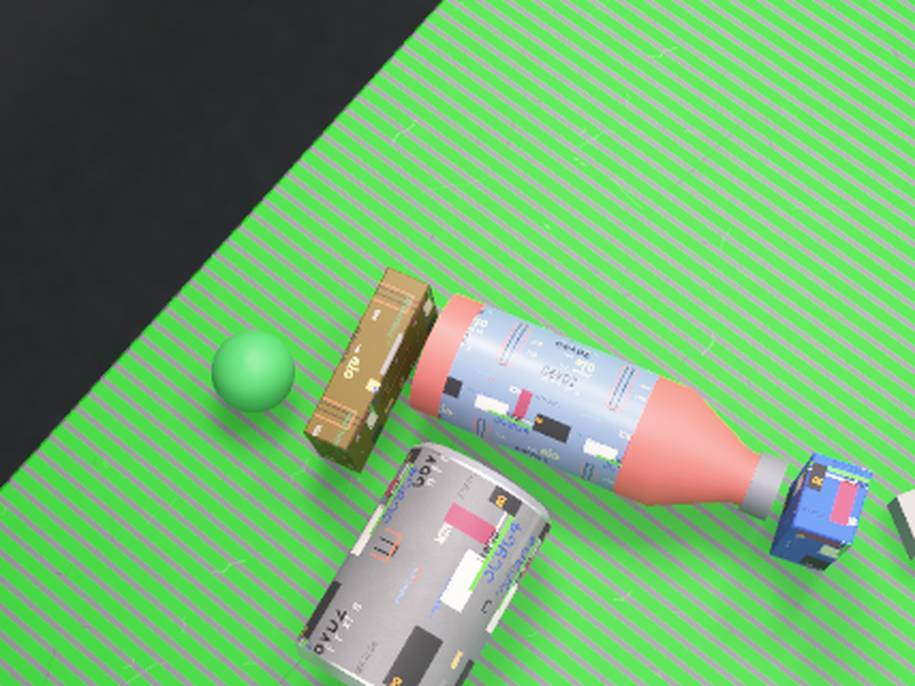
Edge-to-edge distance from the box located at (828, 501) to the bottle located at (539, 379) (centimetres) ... 0.7
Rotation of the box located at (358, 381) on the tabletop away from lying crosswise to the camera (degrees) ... 65
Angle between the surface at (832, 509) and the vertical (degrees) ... 90
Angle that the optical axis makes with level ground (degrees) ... 73
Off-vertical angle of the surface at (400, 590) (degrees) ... 86
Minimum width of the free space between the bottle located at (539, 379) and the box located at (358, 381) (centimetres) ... 1.2
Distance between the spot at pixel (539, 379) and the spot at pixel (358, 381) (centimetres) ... 8.5
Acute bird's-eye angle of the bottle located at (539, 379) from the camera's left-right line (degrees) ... 24
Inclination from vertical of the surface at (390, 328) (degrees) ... 89
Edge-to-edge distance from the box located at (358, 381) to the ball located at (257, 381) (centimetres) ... 2.4
